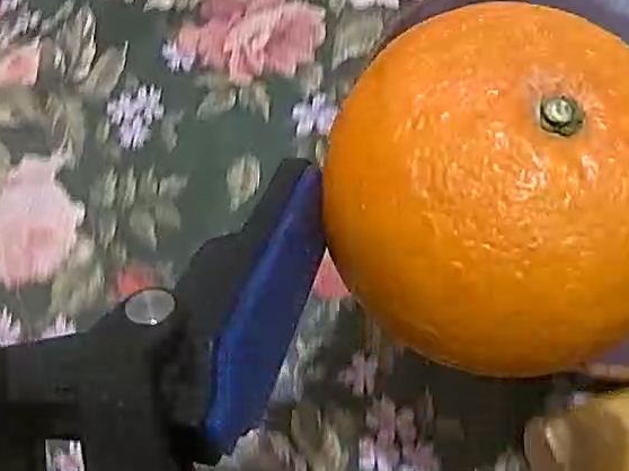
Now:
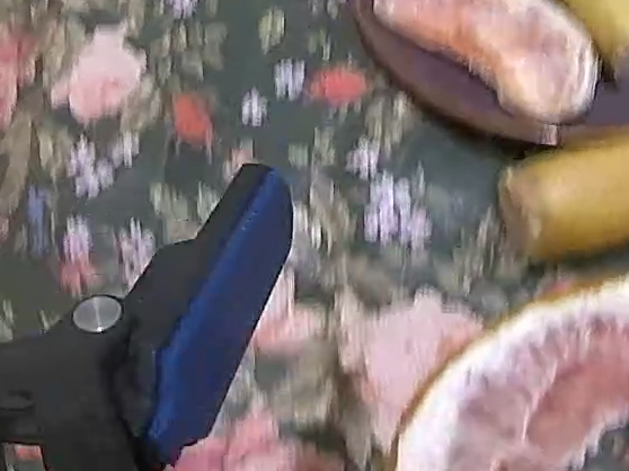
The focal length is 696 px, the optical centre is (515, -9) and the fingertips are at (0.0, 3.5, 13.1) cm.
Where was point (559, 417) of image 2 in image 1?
out of view
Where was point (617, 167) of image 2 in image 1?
out of view
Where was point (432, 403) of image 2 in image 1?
out of view
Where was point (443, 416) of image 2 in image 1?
out of view
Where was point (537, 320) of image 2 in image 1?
out of view
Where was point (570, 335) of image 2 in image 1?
out of view
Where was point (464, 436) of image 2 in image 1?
out of view
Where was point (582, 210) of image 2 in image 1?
[627, 464]
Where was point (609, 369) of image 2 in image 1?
out of view
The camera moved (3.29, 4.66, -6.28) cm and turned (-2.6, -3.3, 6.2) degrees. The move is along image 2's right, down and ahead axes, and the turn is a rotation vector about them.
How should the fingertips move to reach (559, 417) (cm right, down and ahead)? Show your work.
In image 1: out of view, so can't triangulate
Estimated depth: about 17.7 cm
Right of the camera: about 1.3 cm
Down from the camera: about 12.6 cm
From the fingertips = (right, down, depth) - fingertips = (1.3, 12.6, 17.7) - (0.0, 3.5, 13.1) = (1.3, 9.1, 4.6) cm
Is that point where the fingertips would close? no
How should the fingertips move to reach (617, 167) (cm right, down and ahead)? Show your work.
In image 1: out of view, so can't triangulate
Estimated depth: about 22.7 cm
Right of the camera: about 3.4 cm
Down from the camera: about 5.9 cm
From the fingertips = (right, down, depth) - fingertips = (3.4, 5.9, 22.7) - (0.0, 3.5, 13.1) = (3.4, 2.4, 9.6) cm
Is that point where the fingertips would close? no
